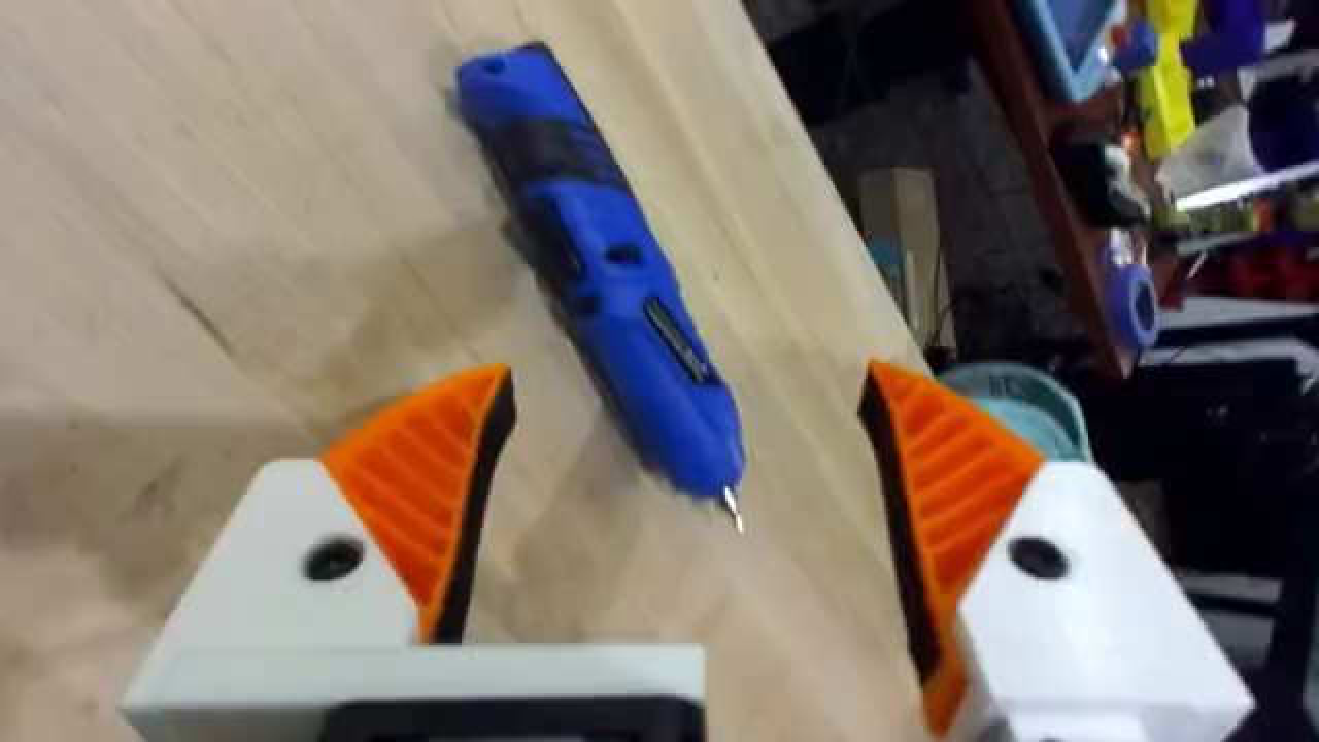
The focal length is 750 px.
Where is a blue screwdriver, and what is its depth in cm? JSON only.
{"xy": [598, 256], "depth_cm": 19.4}
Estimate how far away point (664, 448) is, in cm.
22.1
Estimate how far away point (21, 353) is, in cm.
13.5
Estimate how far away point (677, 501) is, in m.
0.254
